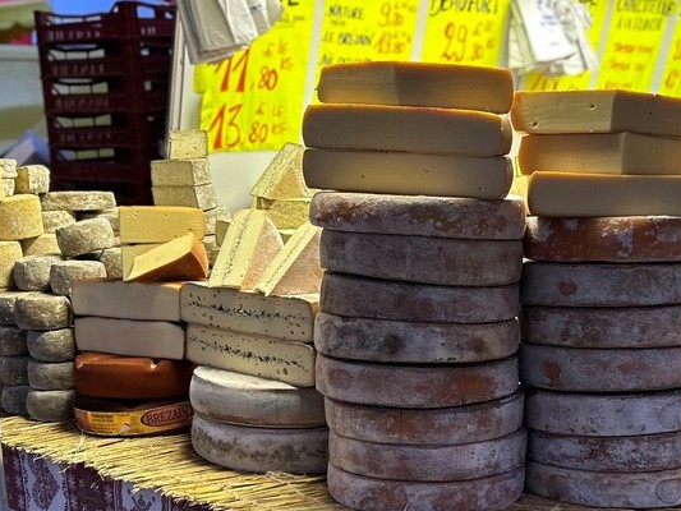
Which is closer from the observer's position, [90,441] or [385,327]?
[385,327]

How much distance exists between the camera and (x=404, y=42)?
19.1 feet

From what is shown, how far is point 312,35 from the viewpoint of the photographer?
5254 mm

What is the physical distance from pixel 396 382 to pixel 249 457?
41 cm

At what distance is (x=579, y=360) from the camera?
2060 mm

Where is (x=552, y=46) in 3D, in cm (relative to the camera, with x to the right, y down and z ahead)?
(115, -113, 616)

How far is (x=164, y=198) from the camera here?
118 inches

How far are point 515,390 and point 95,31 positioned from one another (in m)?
3.04

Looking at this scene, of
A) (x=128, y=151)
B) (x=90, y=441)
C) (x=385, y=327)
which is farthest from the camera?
(x=128, y=151)

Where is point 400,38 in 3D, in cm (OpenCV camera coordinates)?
(30, -110, 580)

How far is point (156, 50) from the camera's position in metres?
4.70

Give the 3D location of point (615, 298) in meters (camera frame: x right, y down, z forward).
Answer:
(0.50, 0.08, 2.05)

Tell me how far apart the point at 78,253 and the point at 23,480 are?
0.54 metres

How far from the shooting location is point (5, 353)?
2.74m

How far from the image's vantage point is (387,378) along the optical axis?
200 cm

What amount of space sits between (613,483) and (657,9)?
5.73 meters

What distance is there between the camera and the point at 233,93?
4928mm

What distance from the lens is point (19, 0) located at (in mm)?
8573

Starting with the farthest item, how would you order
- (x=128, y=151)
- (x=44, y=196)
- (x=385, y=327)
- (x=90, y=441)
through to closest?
(x=128, y=151) → (x=44, y=196) → (x=90, y=441) → (x=385, y=327)

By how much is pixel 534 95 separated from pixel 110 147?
2819mm

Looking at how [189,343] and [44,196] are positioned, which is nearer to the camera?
[189,343]

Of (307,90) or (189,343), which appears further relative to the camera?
(307,90)

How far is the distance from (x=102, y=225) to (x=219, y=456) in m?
0.78
